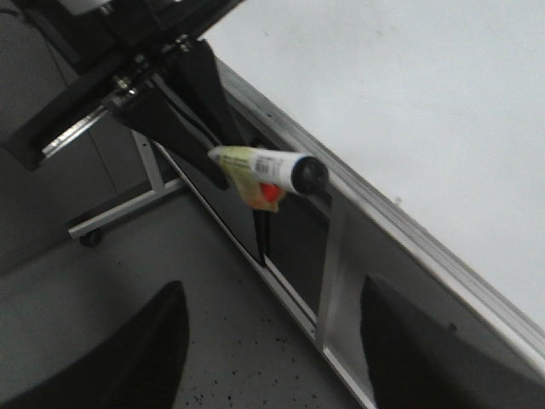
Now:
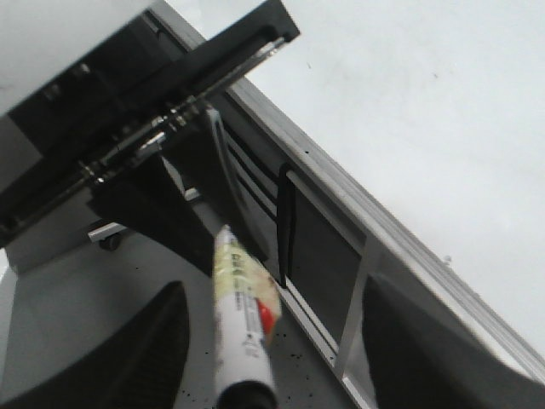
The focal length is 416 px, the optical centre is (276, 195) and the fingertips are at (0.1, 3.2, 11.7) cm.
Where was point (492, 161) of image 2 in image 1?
[432, 107]
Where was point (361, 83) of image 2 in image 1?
[314, 45]
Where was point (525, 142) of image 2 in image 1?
[459, 88]
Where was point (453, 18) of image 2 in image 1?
out of view
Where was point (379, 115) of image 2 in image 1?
[333, 74]
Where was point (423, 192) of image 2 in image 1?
[374, 142]
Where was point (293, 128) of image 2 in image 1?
[255, 94]
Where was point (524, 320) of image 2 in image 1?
[466, 247]
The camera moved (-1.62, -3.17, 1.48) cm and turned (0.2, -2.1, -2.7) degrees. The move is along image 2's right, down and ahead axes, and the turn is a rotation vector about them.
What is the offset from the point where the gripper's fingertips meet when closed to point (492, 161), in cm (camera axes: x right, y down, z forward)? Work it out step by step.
In image 1: (432, 107)
Lens distortion: small
Corrected for the turn = (432, 107) rotated by (-0.2, 2.1, 2.7) degrees = (454, 115)
Shift in y = 115 - 161 = -46 px
Pixels from centre = 115 - 195 = -80 px
Depth = (focal length * move down - pixels from centre * move ahead) / shift = (416 * (-3.17) - (-80) * 1.48) / (-46) = (-1318.72 - (-118.4)) / (-46) = -1200.32 / (-46) = 26.1 cm
Right of the camera: about 13.4 cm
Down from the camera: about -2.1 cm
From the fingertips = (right, down, depth) - fingertips = (13.4, -2.1, 26.1) - (0.1, 3.2, 11.7) = (13.3, -5.3, 14.4) cm
Is that point where the fingertips would close? no
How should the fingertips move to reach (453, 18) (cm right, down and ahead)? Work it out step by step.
In image 1: out of view, so can't triangulate
Depth by eye: about 29.2 cm
Right of the camera: about 12.3 cm
Down from the camera: about -12.3 cm
From the fingertips = (right, down, depth) - fingertips = (12.3, -12.3, 29.2) - (0.1, 3.2, 11.7) = (12.2, -15.5, 17.5) cm
Is that point where the fingertips would close? no
